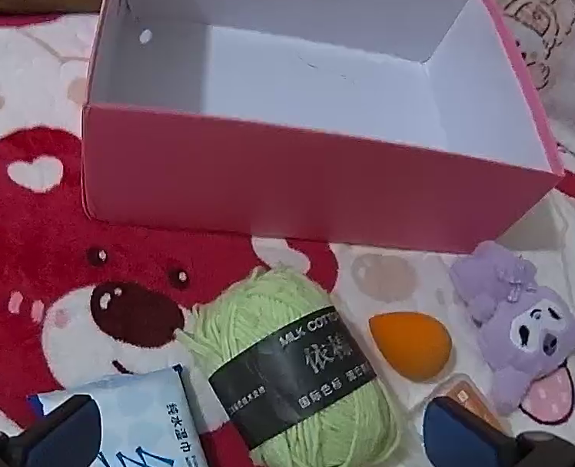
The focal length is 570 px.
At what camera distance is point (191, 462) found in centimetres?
26.4

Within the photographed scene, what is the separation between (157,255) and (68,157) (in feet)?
0.31

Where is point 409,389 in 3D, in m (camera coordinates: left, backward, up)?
(-0.076, -0.342, -0.096)

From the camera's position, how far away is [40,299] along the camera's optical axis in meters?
0.30

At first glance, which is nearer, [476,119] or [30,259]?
[30,259]

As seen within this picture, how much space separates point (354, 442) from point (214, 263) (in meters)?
0.15

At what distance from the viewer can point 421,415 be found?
33.4 centimetres

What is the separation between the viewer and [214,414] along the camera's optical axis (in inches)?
11.85

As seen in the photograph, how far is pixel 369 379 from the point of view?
0.887ft

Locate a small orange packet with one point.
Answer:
(469, 402)

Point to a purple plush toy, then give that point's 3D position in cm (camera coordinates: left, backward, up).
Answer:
(519, 325), at (-15.3, -35.3, -5.8)

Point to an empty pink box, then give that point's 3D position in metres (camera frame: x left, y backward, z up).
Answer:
[296, 179], at (-0.005, -0.318, 0.030)

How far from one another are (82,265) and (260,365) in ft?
0.43

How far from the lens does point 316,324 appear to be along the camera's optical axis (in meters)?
0.27

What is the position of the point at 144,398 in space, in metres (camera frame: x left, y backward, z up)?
(0.072, -0.276, -0.083)

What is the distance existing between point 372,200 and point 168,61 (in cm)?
20.2

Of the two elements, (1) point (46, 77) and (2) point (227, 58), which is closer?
(1) point (46, 77)

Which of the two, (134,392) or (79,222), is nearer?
(134,392)

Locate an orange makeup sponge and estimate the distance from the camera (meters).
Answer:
(408, 346), 0.334 meters

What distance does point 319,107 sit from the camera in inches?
17.51

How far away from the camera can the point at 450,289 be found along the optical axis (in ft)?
1.29

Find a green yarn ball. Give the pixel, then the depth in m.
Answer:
[313,387], 0.256 m
